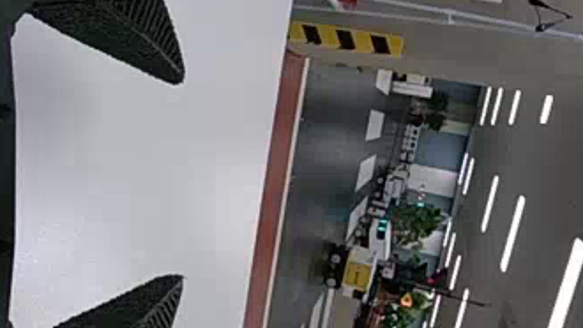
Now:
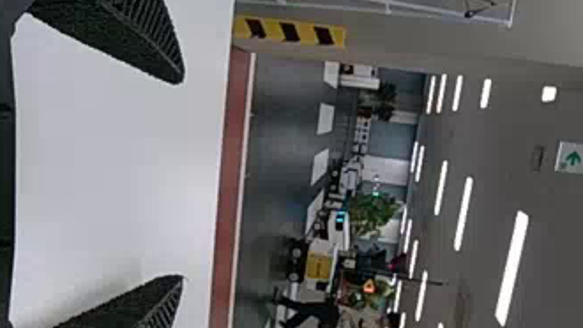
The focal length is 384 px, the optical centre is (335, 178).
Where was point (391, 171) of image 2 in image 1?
[438, 182]
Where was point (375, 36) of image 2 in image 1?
[434, 47]
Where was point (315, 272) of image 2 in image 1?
[353, 280]
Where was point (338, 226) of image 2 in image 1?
[379, 235]
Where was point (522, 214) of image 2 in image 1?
[580, 242]
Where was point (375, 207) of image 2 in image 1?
[419, 217]
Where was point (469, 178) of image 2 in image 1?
[521, 197]
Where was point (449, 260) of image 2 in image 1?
[494, 281]
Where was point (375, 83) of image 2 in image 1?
[427, 92]
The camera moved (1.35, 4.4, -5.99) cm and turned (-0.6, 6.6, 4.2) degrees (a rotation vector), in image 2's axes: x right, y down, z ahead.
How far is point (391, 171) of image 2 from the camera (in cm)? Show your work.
Same point in image 1: (438, 182)
Lens distortion: small
With the camera's turn undone = (438, 182) rotated by (0.6, -6.6, -4.2) degrees = (392, 172)
Disparity in x = 392 − 391 = 1 px, too small to triangulate
Depth by eye ≈ 1266.8 cm
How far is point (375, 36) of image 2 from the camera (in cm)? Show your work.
Same point in image 1: (434, 47)
Lens distortion: small
With the camera's turn undone = (434, 47) rotated by (0.6, -6.6, -4.2) degrees = (379, 40)
Disparity in x = 379 − 375 = 4 px, too small to triangulate
Depth by eye ≈ 201.7 cm
